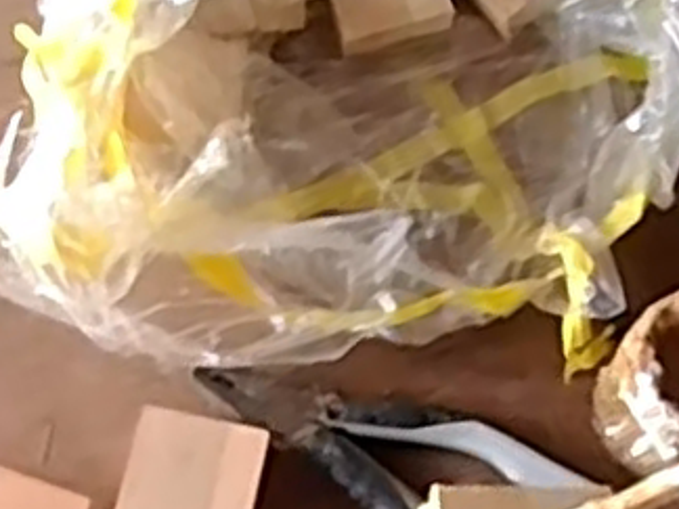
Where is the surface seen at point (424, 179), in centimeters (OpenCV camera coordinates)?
(4.4, -3.9, 66.4)

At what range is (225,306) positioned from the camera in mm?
611

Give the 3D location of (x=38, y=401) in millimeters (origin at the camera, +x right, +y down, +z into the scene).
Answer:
(-148, 72, 635)

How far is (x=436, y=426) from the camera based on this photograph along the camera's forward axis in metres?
0.611

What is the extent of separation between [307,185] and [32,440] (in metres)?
0.185

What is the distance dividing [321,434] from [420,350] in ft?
0.229

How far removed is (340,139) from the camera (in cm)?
66.5

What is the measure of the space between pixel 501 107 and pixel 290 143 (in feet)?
0.393

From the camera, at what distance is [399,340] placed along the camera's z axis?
2.060ft

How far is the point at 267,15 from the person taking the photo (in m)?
0.650

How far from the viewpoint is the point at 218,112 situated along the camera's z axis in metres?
0.641

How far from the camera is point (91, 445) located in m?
0.623

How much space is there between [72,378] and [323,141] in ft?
0.572

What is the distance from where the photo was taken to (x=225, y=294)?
24.80 inches

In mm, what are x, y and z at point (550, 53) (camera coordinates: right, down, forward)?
(113, -108, 685)

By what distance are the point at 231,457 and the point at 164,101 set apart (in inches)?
6.84

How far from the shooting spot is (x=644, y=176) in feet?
2.045
